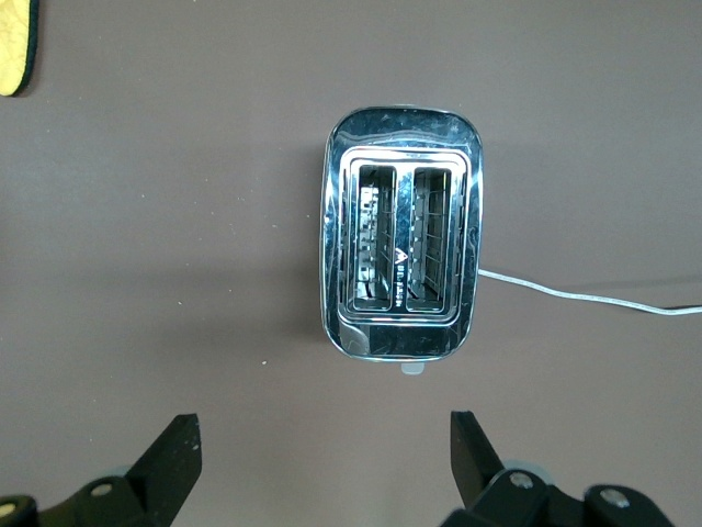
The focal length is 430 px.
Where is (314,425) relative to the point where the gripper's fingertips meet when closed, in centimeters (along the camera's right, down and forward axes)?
(-4.7, 17.5, 45.7)

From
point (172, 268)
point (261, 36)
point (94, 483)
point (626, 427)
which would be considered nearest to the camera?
point (94, 483)

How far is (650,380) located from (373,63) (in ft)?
1.97

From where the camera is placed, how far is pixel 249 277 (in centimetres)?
58.9

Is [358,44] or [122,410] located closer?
[358,44]

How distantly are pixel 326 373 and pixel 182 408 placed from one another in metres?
0.22

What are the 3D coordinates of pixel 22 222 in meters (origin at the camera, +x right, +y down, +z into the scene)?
(-0.450, -0.058, 0.571)

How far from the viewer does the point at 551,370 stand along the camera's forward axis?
61.4 centimetres

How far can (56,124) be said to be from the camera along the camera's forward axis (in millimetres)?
557

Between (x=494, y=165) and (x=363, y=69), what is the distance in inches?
8.49

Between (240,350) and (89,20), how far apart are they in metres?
0.48

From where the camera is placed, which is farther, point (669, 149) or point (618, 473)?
point (618, 473)

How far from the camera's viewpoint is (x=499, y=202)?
581 mm

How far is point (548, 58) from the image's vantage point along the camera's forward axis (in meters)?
0.56

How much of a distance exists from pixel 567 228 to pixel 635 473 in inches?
15.47

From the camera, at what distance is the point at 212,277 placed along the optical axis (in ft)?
1.93

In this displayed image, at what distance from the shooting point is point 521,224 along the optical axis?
0.58 meters

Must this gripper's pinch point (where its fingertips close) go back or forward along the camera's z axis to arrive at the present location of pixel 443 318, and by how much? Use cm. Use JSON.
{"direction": "forward", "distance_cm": 25.4}

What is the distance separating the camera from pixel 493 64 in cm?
55.6

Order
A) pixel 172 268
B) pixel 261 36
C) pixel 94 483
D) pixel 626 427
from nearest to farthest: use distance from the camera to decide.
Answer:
pixel 94 483 < pixel 261 36 < pixel 172 268 < pixel 626 427

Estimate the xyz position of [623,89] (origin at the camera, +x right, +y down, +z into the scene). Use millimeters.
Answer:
(361, -235, 563)

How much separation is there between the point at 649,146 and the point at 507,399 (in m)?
0.40

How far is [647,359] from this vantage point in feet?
2.01

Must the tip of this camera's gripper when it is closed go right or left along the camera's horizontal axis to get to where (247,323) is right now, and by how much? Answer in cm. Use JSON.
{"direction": "left", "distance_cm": 13.9}

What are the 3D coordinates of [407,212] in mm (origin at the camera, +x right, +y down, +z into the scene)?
(51, -50, 404)

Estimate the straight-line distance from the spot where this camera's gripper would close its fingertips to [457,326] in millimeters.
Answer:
278

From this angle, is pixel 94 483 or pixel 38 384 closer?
pixel 94 483
